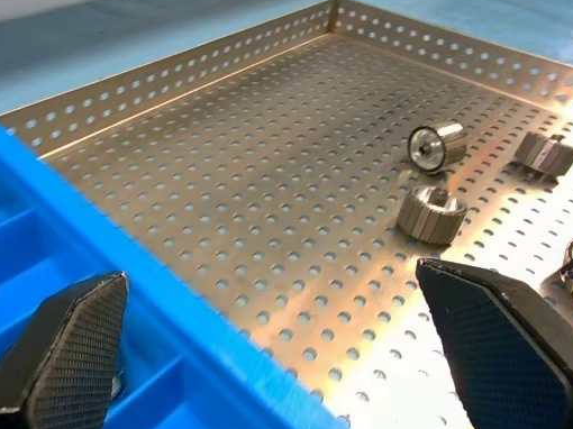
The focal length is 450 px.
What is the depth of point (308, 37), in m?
0.49
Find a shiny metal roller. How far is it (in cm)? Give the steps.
Pixel: (542, 154)
Edges: (537, 172), (556, 135)
Span in the image = sqrt((556 - 537)^2 + (172 - 135)^2) = 42 px
Physical span: about 2.8 cm
Depth = focal length * physical span / span in the image = 450 * 2.8 / 42 = 30.0 cm
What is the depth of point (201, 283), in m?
0.25
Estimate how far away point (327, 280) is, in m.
0.25
